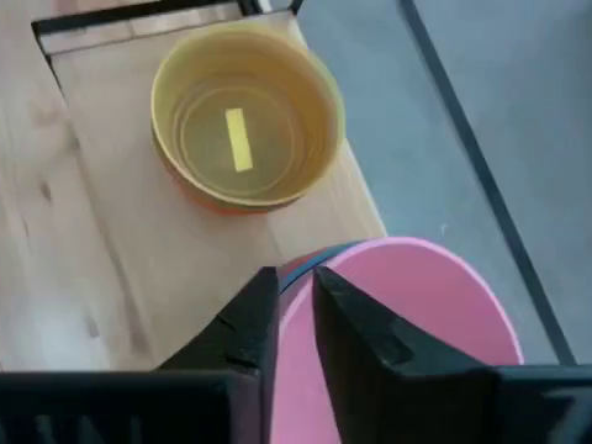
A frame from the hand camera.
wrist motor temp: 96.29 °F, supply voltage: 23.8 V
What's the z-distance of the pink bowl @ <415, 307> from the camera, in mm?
I'd say 222 mm.
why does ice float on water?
Ice is less dense than liquid water.
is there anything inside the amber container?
Yes, there's a small pale yellow piece in it.
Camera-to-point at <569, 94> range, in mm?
Close to 1955 mm.
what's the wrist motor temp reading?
96.29 °F
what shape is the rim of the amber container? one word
Round
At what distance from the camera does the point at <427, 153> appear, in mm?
Maybe 1621 mm.
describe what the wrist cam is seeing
A yellowish, see-through bowl with a small pale yellow piece in it sits on a light wooden surface. A pink bowl is next to it, with a blue rim showing at its edge, and dark gripper fingers reach in from the bottom. A grey floor with a dark line shows on the right.
